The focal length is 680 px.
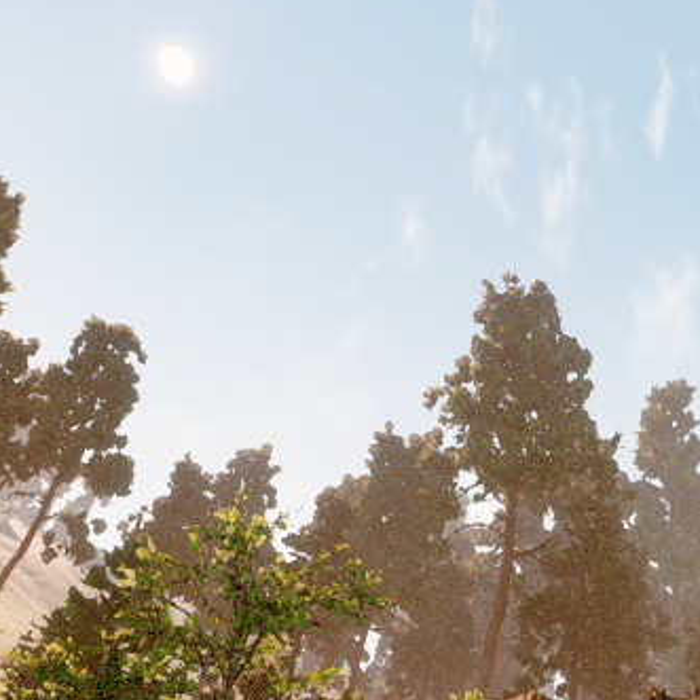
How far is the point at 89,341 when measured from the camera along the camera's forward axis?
58.3m

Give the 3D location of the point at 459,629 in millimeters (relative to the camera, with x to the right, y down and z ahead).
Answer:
(11299, 28576, 64448)

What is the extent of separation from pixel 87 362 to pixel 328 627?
29211 mm

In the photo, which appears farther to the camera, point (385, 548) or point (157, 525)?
point (385, 548)

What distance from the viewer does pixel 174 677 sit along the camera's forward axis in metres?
25.5

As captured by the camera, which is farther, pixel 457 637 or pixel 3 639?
pixel 3 639

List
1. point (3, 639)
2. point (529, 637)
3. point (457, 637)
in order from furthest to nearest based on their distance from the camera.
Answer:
point (3, 639)
point (457, 637)
point (529, 637)

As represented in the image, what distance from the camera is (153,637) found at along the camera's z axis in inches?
1339

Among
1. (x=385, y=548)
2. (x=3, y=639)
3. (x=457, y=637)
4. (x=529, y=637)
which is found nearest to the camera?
(x=529, y=637)

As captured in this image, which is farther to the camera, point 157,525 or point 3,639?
point 3,639

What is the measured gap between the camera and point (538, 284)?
72.9m

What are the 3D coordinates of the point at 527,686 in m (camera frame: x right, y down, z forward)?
(13.97, 26.48, 48.44)

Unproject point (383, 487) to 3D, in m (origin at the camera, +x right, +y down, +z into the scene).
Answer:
(3.77, 14.44, 67.88)

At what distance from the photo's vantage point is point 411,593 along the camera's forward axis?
63.1 metres

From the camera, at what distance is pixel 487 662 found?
173ft

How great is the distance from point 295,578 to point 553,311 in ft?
186

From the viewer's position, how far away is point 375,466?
72.2 metres

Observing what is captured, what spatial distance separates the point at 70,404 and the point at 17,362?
4.57 m

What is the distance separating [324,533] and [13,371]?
26547mm

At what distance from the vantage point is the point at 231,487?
69.9 meters

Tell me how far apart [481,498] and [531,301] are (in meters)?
22.6

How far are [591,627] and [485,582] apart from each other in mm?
21326

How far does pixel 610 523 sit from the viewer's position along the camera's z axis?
56837 mm
